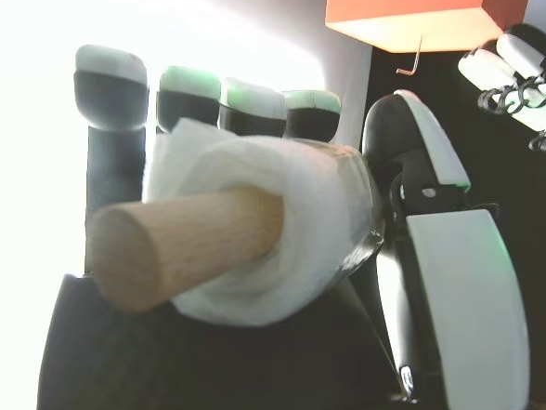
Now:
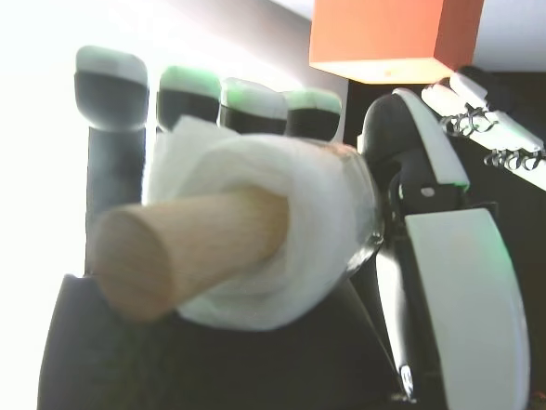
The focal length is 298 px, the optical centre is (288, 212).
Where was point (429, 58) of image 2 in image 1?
[476, 9]
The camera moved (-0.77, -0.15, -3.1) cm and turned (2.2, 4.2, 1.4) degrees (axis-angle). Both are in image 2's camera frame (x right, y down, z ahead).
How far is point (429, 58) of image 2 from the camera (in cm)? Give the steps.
In image 1: (476, 9)
Lens distortion: too large to triangulate
Depth ~ 17.8 cm
